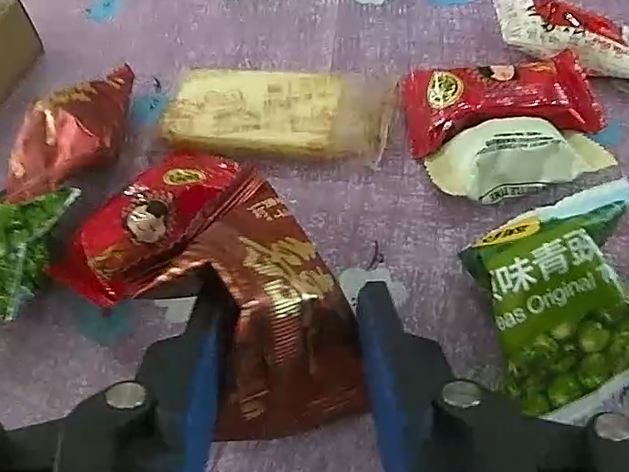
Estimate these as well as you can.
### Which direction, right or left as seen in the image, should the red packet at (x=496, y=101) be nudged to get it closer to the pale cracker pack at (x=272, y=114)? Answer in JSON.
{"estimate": "left"}

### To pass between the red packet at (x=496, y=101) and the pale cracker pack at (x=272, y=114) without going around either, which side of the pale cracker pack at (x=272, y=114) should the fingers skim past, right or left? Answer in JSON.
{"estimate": "right"}

